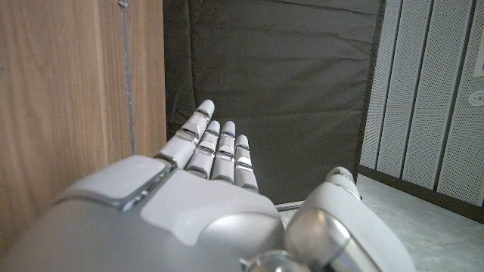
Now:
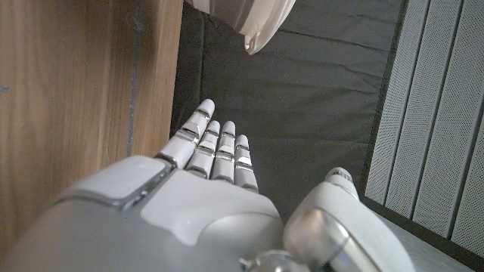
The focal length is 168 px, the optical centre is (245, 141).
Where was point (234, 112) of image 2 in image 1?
[229, 93]
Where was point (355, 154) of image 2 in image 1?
[350, 122]
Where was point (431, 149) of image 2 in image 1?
[416, 110]
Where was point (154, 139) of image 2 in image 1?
[153, 129]
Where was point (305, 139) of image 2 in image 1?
[302, 113]
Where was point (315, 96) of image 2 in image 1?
[309, 68]
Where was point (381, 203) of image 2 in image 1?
[373, 166]
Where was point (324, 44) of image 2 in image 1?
[314, 12]
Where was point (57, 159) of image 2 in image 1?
[66, 150]
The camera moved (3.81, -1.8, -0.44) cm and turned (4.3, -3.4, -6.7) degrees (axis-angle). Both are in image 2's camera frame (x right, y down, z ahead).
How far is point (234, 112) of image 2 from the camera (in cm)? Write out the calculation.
In image 1: (229, 93)
Lens distortion: small
Corrected for the turn = (229, 93) rotated by (-4.3, 3.4, 6.7) degrees = (244, 106)
Shift in x = 244 - 234 = 10 px
Pixels from centre = 244 - 245 = -1 px
Depth = (focal length × move right - pixels from centre × move ahead) / shift = (168 × 3.81 - (-1) × (-0.44)) / 10 = (640.08 - 0.44) / 10 = 639.64 / 10 = 64.0 cm
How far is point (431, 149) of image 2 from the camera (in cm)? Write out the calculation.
In image 1: (416, 110)
Lens distortion: small
Corrected for the turn = (416, 110) rotated by (-4.3, 3.4, 6.7) degrees = (438, 143)
Shift in x = 438 - 431 = 7 px, too small to triangulate
Estimated depth ≈ 108.1 cm
